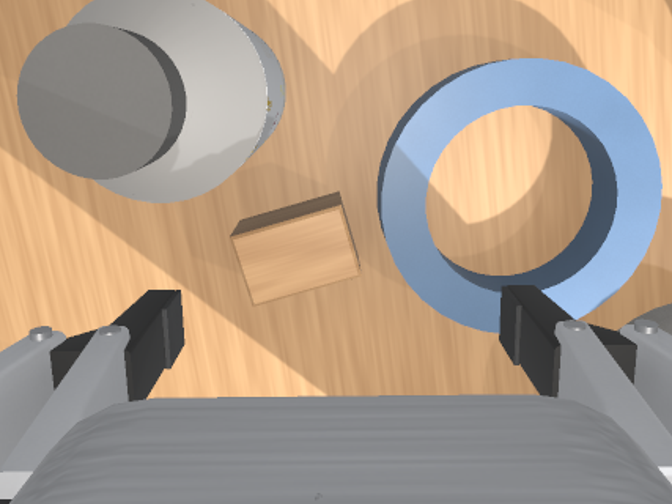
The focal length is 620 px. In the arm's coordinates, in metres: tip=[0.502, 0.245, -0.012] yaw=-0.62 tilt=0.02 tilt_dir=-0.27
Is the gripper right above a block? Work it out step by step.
Block: at (295, 249)
Going straight down, the gripper lands at: (336, 246)
Offset right in the picture ≈ -0.016 m
Offset up in the picture ≈ -0.002 m
Picture right, in the arm's axes = (cos(yaw), sin(yaw)) = (cos(-0.62), sin(-0.62)) = (0.814, -0.581)
Picture up, in the arm's axes = (-sin(yaw), cos(yaw)) = (0.581, 0.814)
Move = offset right × picture right + offset up × picture up = -0.016 × (0.814, -0.581) + (-0.002) × (0.581, 0.814) = (-0.014, 0.008) m
Target = tip + move = (0.502, 0.245) + (-0.014, 0.008) = (0.488, 0.253) m
Distance to move = √((-0.014)² + 0.008²) = 0.016 m
Lined up (within 0.02 m)? 0.016 < 0.02, so yes
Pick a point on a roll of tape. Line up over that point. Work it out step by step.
Roll of tape: at (605, 222)
Going straight down, the gripper lands at: (336, 246)
Offset right in the picture ≈ 0.110 m
Offset up in the picture ≈ 0.004 m
Picture right, in the arm's axes = (cos(yaw), sin(yaw)) = (cos(-0.62), sin(-0.62)) = (0.814, -0.581)
Picture up, in the arm's axes = (-sin(yaw), cos(yaw)) = (0.581, 0.814)
Move = offset right × picture right + offset up × picture up = 0.110 × (0.814, -0.581) + 0.004 × (0.581, 0.814) = (0.092, -0.061) m
Target = tip + move = (0.502, 0.245) + (0.092, -0.061) = (0.594, 0.184) m
Distance to move = √(0.092² + (-0.061)²) = 0.110 m
Lined up before the move (within 0.02 m)? 0.110 ≥ 0.02, so no
